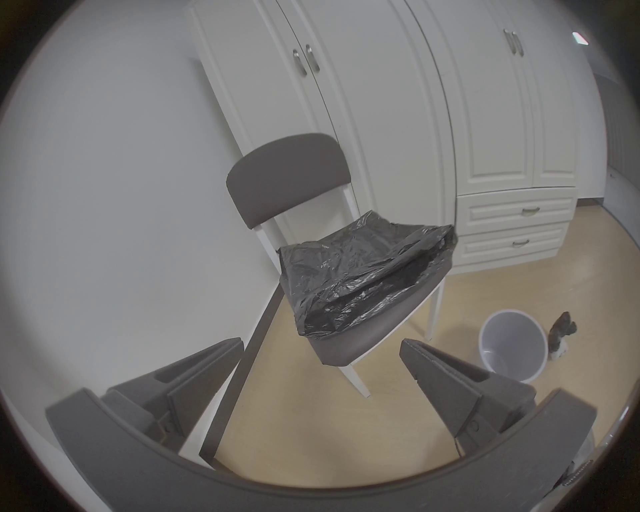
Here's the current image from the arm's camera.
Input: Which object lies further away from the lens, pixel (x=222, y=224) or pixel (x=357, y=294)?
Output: pixel (x=222, y=224)
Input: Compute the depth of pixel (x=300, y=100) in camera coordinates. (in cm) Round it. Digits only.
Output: 47
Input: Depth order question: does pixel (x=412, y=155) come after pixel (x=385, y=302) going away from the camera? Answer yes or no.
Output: yes
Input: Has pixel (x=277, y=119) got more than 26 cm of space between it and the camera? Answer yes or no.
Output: yes
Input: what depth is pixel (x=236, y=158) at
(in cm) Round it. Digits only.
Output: 88
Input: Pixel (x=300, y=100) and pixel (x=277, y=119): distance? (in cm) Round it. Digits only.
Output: 11
